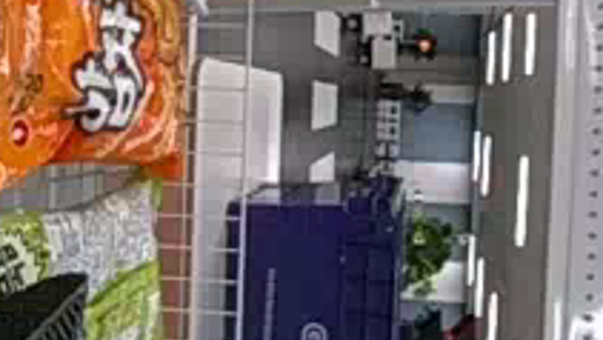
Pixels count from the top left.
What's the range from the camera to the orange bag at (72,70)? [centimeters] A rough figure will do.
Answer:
32
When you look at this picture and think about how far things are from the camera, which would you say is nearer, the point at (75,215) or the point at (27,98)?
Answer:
point at (27,98)
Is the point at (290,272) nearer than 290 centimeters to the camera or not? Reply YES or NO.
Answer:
YES
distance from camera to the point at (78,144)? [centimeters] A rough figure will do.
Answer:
37
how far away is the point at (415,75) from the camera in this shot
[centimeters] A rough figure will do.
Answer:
818
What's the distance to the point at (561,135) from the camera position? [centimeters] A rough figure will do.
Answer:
47
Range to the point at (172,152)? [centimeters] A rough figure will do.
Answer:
49
